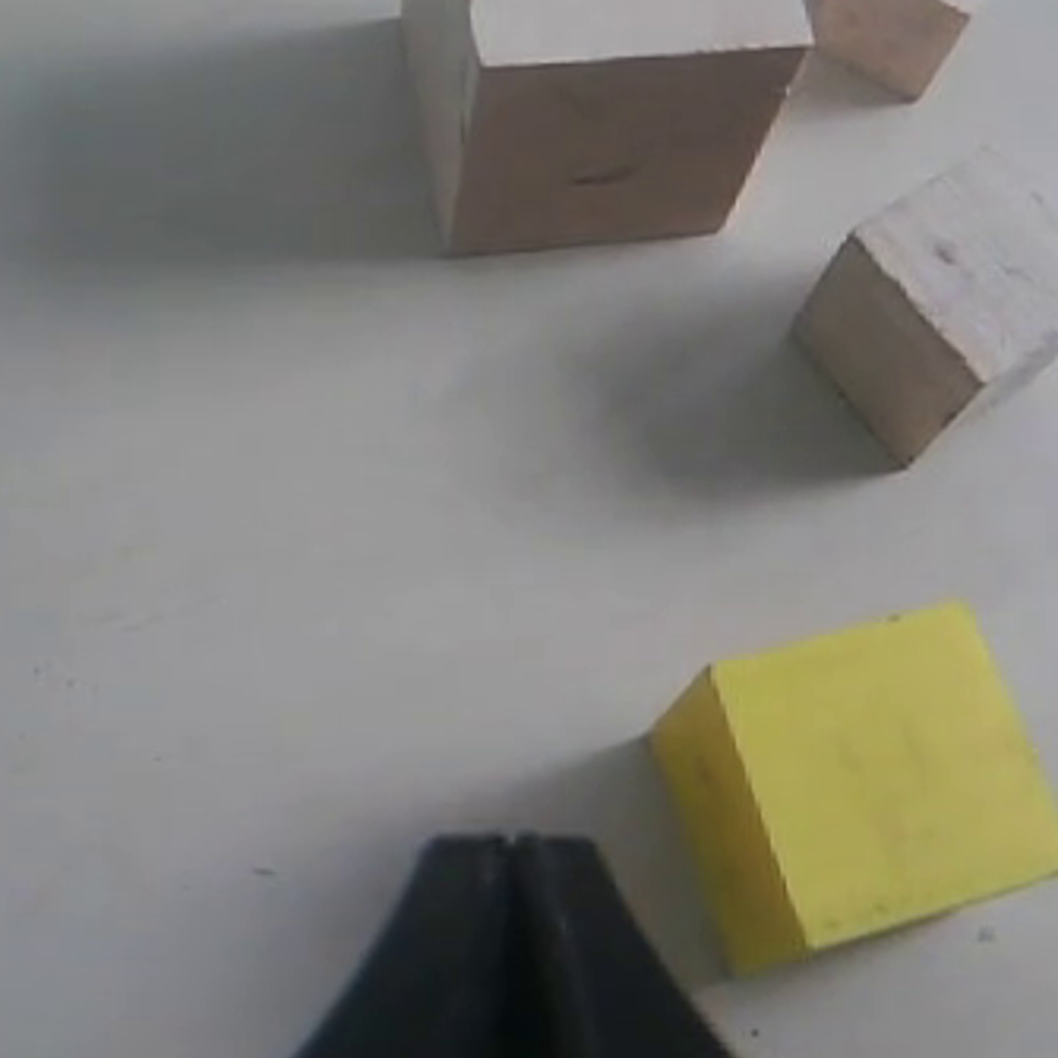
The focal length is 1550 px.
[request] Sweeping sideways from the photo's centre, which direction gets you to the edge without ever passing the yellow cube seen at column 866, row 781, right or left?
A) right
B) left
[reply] B
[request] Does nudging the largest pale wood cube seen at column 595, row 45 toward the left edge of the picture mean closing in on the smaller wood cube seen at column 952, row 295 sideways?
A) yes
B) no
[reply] B
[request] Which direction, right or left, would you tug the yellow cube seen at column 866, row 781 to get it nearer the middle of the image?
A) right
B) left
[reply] B
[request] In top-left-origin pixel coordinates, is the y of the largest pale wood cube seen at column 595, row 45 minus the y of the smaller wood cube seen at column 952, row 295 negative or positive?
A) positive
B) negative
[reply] B
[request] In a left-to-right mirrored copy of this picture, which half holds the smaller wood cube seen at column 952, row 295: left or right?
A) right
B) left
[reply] B
